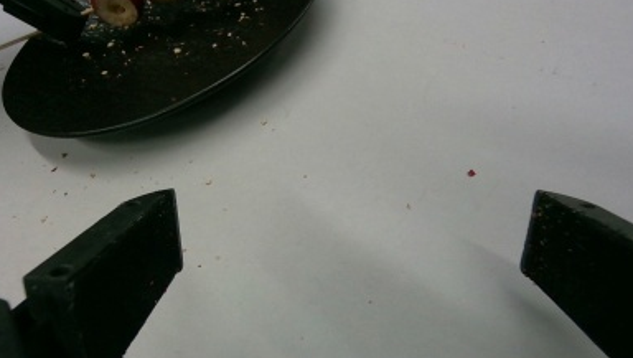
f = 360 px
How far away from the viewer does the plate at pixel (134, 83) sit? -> Maybe 20.3 cm.
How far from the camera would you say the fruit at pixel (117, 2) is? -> Around 22.2 cm.
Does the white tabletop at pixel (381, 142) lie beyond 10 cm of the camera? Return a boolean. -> True
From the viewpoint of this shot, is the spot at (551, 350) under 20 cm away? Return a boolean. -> True
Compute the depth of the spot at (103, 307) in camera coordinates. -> I'd estimate 6.1 cm.
